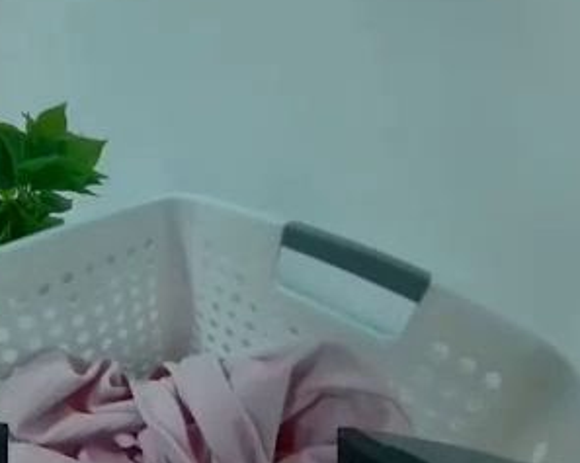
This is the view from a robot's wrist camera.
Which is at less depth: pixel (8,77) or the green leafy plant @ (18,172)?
The green leafy plant @ (18,172).
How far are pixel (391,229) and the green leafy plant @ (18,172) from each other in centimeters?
Around 50.6 cm.
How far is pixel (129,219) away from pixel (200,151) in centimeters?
Around 39.3 cm.
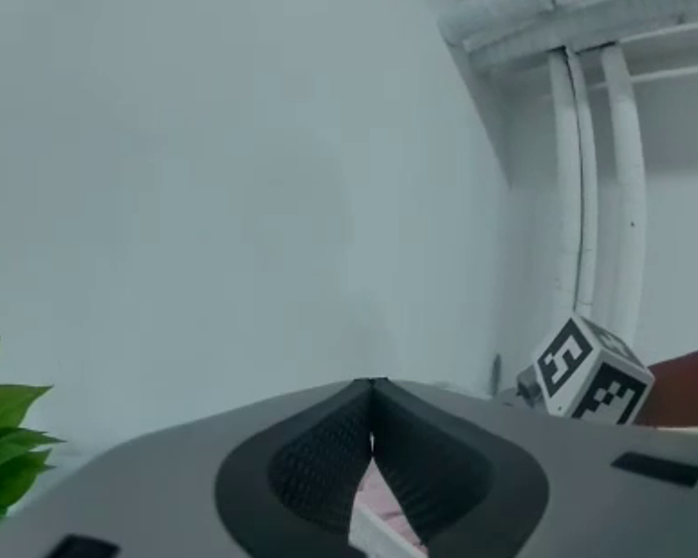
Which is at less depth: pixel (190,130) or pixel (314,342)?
Pixel (190,130).
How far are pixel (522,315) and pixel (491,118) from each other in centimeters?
Around 85.2 cm.
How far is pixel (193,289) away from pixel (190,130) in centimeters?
Around 27.5 cm.
